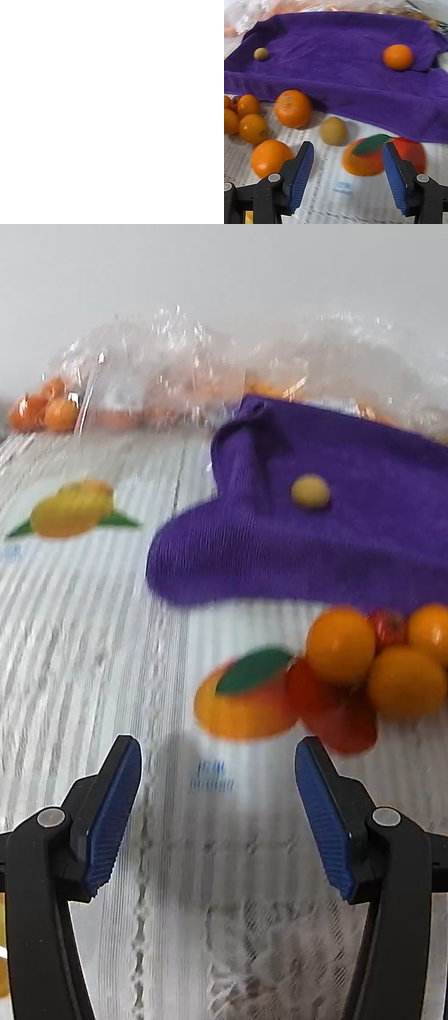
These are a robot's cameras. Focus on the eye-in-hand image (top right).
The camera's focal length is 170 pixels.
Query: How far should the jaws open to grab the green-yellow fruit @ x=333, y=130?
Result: Around 1.1 inches across.
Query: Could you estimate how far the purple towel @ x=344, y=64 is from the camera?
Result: The camera is 9.4 inches from the purple towel @ x=344, y=64.
